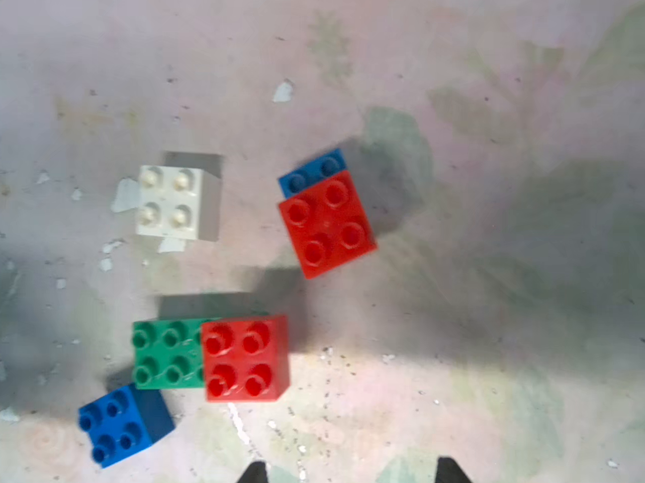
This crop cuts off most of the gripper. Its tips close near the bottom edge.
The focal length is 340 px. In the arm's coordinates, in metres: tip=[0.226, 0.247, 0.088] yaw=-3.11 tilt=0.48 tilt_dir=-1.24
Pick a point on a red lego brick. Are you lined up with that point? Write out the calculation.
Red lego brick: at (324, 215)
Going straight down, the gripper lands at: (366, 382)
Offset right in the picture ≈ -0.014 m
Offset up in the picture ≈ 0.073 m
Picture right, in the arm's axes = (cos(yaw), sin(yaw)) = (cos(-3.11), sin(-3.11)) = (-1.000, -0.032)
Picture up, in the arm's axes = (-sin(yaw), cos(yaw)) = (0.032, -1.000)
Move = offset right × picture right + offset up × picture up = -0.014 × (-1.000, -0.032) + 0.073 × (0.032, -1.000) = (0.016, -0.073) m
New position = tip + move = (0.226, 0.247) + (0.016, -0.073) = (0.242, 0.174) m
Distance to move = √(0.016² + (-0.073)²) = 0.075 m
Lined up (within 0.02 m)? 0.075 ≥ 0.02, so no
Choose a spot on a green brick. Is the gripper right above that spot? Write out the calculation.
Green brick: at (166, 341)
Going straight down, the gripper lands at: (366, 382)
Offset right in the picture ≈ -0.094 m
Offset up in the picture ≈ 0.021 m
Picture right, in the arm's axes = (cos(yaw), sin(yaw)) = (cos(-3.11), sin(-3.11)) = (-1.000, -0.032)
Picture up, in the arm's axes = (-sin(yaw), cos(yaw)) = (0.032, -1.000)
Move = offset right × picture right + offset up × picture up = -0.094 × (-1.000, -0.032) + 0.021 × (0.032, -1.000) = (0.095, -0.018) m
New position = tip + move = (0.226, 0.247) + (0.095, -0.018) = (0.321, 0.229) m
Distance to move = √(0.095² + (-0.018)²) = 0.097 m
Lined up (within 0.02 m)? 0.097 ≥ 0.02, so no
